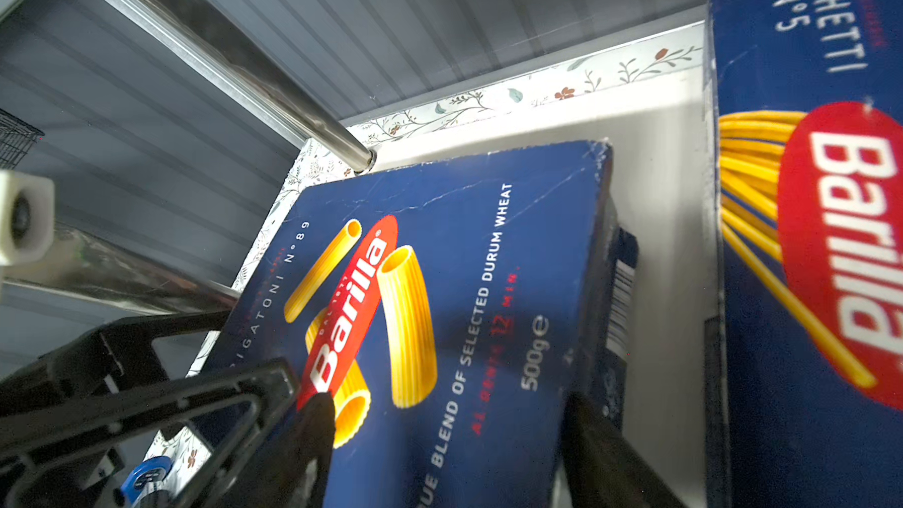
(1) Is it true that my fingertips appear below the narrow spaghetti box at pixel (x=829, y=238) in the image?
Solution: Yes.
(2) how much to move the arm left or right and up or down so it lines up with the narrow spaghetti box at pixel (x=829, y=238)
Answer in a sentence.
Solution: Shift it 10.7 centimeters right and 4.1 centimeters up.
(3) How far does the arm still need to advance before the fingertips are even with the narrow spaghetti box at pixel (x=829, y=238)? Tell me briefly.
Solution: Roughly 1.8 centimeters.
